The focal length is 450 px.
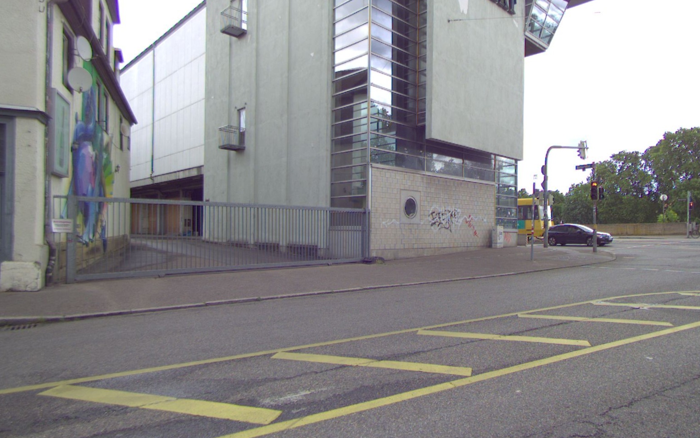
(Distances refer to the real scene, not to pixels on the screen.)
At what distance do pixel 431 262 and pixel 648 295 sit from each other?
7.82m

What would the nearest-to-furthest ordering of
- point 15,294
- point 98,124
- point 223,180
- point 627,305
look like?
point 627,305, point 15,294, point 98,124, point 223,180

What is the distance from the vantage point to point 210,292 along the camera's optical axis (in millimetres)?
9655

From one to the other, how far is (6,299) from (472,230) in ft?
61.8

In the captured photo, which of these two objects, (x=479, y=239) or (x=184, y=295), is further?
(x=479, y=239)

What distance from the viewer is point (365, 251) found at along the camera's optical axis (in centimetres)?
1718

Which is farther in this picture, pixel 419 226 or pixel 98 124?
pixel 419 226

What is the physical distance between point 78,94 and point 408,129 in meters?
12.6

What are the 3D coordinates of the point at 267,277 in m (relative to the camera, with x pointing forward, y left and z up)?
(11.90, 2.15, -1.47)

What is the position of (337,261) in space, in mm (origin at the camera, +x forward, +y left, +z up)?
(15928, 403, -1463)

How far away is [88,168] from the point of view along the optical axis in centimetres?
1505

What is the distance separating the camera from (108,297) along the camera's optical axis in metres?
8.94

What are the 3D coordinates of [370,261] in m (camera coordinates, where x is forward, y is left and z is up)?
(16.16, -0.77, -1.48)

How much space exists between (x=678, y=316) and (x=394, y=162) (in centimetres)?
1293

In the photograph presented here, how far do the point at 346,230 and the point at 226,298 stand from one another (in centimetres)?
946

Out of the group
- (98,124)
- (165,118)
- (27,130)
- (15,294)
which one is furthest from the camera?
(165,118)

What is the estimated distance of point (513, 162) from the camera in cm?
2540

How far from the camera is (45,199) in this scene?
10.6 m

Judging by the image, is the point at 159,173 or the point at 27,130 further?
the point at 159,173

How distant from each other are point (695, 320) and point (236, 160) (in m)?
22.4

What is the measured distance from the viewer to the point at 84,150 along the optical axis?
1461 cm

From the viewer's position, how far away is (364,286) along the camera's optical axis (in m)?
10.9

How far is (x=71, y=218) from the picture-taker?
13.1 meters
